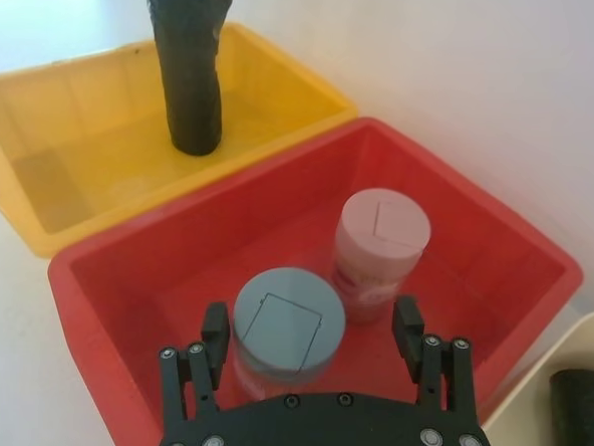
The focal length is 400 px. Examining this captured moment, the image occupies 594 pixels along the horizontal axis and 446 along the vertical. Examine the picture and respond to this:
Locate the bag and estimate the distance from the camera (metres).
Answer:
(194, 65), 0.277 metres

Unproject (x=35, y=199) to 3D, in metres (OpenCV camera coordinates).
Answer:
(-0.200, -0.018, 0.297)

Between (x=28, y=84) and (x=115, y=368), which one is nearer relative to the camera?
(x=115, y=368)

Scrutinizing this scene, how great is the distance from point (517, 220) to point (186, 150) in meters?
0.259

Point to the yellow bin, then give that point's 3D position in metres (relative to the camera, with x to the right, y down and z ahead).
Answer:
(32, 112), at (-0.206, -0.086, 0.302)

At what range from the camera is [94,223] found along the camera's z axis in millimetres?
205

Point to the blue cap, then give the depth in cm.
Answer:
(289, 321), 16.7 cm

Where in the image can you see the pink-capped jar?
(381,233)

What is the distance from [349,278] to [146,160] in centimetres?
21.0

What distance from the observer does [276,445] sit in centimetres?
10.0

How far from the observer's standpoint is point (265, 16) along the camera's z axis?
425mm

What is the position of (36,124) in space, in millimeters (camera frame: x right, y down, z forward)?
(-207, -78, 308)

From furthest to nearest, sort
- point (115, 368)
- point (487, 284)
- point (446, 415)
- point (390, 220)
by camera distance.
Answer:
point (487, 284)
point (390, 220)
point (115, 368)
point (446, 415)

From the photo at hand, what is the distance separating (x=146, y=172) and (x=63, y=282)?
160mm

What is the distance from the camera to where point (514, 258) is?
0.246m

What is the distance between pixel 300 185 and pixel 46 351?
18.9 cm

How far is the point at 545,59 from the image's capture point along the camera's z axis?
24.8cm

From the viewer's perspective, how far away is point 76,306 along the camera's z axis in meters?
0.175

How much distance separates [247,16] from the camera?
17.59 inches

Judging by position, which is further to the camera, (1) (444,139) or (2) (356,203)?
(1) (444,139)

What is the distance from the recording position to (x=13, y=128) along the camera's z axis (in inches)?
11.77
